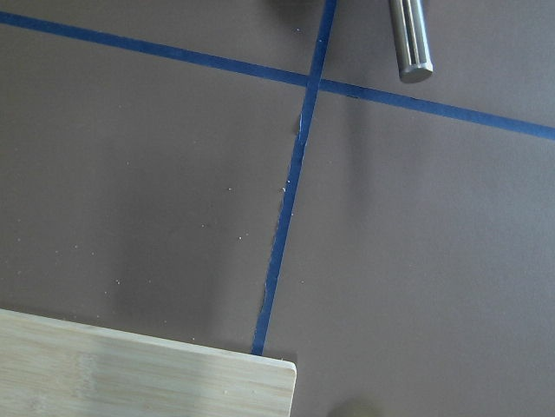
**Question:** From where this photo was taken, how far away is the point at 323,258? Report lengths in m. Just the number.
**Answer:** 0.344

**Question:** What distance is the point at 391,387 from the camera at? Report lengths in m. Just the number.
**Answer:** 0.344

**Question:** From where this photo was taken, how far away is the point at 22,263? Report lengths in m. Just the number.
**Answer:** 0.342

**Question:** Along the viewing direction, how far away is the point at 36,354? Report lengths in m. Just the number.
**Answer:** 0.328

**Question:** From the camera, how far is the point at 498,204? Report lengths in m. Just the number.
**Answer:** 0.346

**Question:** More than 0.2 meters between the camera and the point at 68,103?
**Answer:** yep

